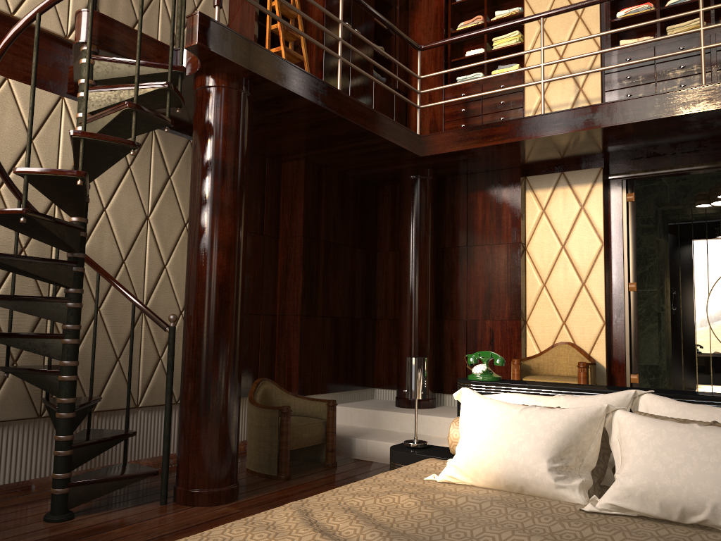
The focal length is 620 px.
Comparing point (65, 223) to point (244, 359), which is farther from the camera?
point (244, 359)

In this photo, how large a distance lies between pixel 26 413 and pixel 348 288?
105 inches

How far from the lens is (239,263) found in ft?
10.7

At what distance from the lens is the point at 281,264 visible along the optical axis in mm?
4899

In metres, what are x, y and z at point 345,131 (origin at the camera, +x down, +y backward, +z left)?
(-0.93, -4.19, 0.10)

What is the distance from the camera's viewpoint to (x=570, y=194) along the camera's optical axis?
15.8 ft

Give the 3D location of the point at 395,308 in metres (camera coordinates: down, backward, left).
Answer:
(0.33, -5.50, -0.31)

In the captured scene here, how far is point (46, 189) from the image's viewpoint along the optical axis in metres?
2.67

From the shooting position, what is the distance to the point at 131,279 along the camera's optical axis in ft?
12.5

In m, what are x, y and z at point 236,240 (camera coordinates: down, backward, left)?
(-0.16, -3.25, 0.64)

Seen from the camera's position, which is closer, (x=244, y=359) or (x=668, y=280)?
(x=244, y=359)

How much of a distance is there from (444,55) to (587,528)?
15.9ft

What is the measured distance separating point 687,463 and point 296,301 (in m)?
3.43

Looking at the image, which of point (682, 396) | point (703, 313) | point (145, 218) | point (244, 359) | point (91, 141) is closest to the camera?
point (682, 396)

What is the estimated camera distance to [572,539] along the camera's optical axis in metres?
1.49

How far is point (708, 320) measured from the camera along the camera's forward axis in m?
5.90

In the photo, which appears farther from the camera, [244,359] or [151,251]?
[244,359]

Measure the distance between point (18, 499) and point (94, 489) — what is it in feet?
1.74

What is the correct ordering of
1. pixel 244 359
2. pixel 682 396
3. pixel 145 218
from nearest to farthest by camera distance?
pixel 682 396
pixel 145 218
pixel 244 359

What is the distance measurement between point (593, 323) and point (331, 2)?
3.19 meters

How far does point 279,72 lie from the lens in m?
3.43

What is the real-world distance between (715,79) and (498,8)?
6.86 feet

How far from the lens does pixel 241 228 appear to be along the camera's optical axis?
3283 millimetres
